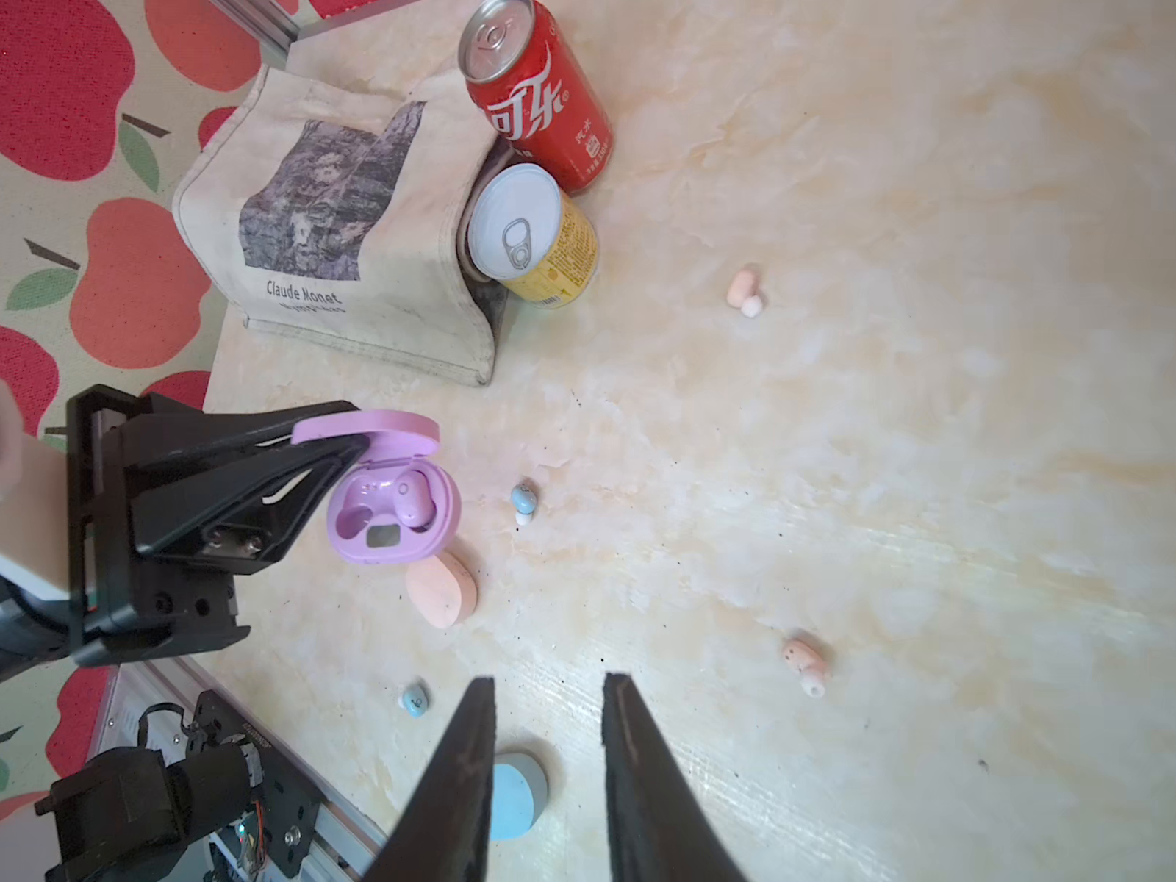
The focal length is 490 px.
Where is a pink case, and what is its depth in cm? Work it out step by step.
Location: (442, 589)
Opposite edges: (414, 605), (470, 572)
Apparent size = √((470 − 414)² + (605 − 572)²) = 65 px
Actual size ≈ 5.0 cm
Distance = focal length × actual size ÷ apparent size = 490 × 5.0 ÷ 65 = 37.7 cm
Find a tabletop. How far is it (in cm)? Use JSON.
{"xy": [905, 457], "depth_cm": 26.3}
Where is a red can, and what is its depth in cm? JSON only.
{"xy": [541, 101], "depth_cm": 30.0}
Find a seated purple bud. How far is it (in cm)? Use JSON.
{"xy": [416, 501], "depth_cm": 19.0}
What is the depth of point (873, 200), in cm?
28.7
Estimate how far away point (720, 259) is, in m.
0.326
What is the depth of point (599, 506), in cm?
34.3
